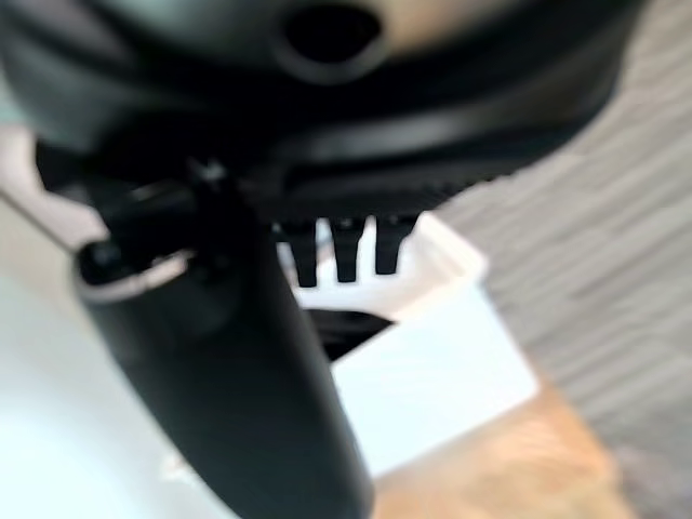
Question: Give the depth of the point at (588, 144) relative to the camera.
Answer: approx. 105.3 cm

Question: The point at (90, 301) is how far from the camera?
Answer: approx. 4.9 cm

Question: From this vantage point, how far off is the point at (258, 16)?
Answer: approx. 4.0 cm

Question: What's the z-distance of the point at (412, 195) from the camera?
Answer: approx. 6.1 cm

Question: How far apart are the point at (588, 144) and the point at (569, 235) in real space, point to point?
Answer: approx. 40.4 cm

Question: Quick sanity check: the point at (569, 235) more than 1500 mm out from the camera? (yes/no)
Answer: no

